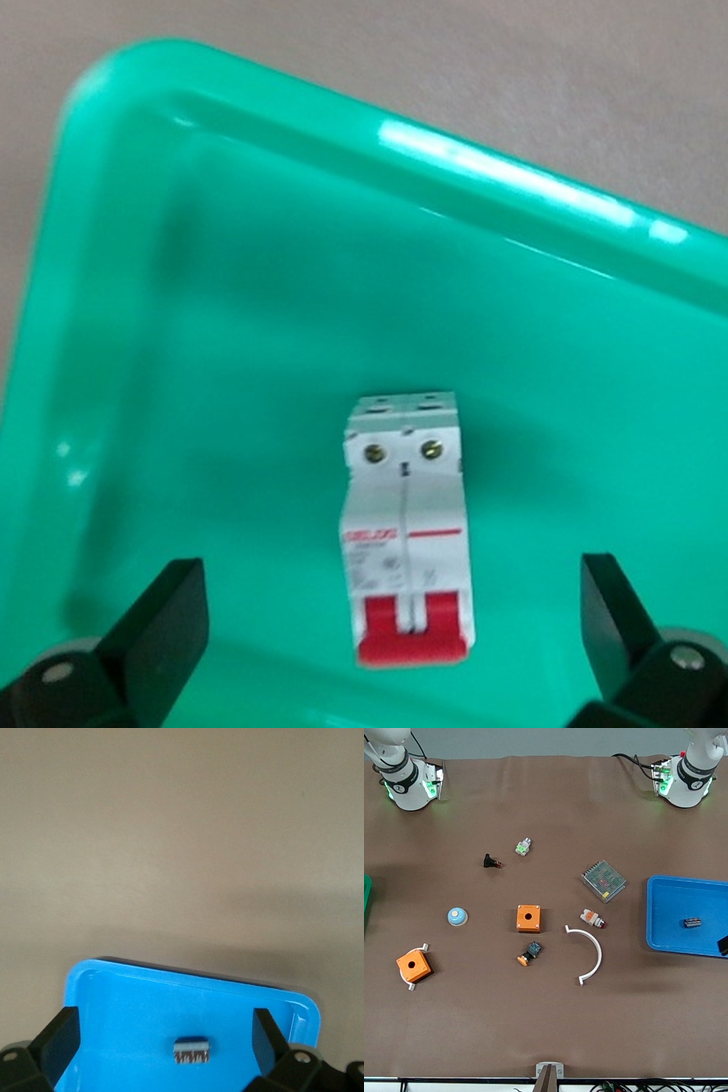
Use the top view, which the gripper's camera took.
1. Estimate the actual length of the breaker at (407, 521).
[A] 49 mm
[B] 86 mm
[B]
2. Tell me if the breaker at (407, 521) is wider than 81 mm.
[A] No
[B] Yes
[A]
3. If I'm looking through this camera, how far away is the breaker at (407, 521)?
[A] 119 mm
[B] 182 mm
[B]
